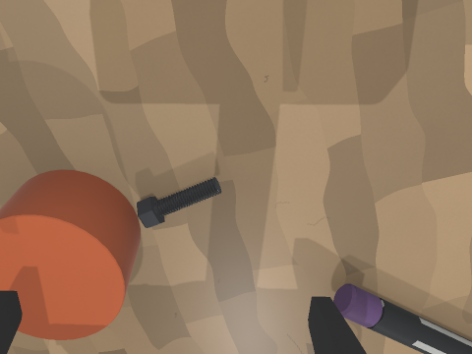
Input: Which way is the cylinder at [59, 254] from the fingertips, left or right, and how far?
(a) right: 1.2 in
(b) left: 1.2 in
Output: b
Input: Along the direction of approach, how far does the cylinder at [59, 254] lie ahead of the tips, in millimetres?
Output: 13 mm
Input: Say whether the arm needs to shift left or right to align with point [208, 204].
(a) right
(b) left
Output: a
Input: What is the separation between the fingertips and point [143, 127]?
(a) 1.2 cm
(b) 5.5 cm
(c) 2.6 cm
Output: b
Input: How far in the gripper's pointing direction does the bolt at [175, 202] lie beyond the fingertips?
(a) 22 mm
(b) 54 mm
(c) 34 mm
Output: c
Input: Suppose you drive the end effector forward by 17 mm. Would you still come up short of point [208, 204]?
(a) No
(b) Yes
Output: b
